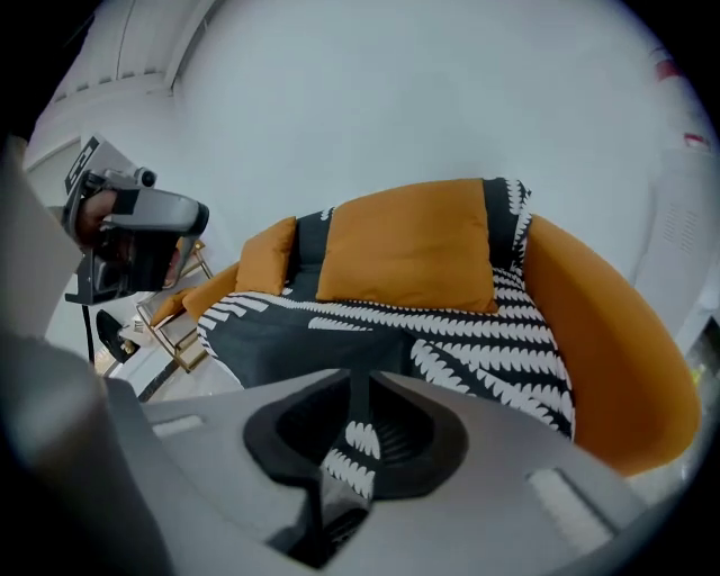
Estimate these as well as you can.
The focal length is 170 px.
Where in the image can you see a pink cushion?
Not visible
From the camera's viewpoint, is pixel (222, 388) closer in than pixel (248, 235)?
Yes
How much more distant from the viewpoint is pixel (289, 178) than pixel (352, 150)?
19 cm
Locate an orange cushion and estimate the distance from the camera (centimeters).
(411, 243), 41 cm
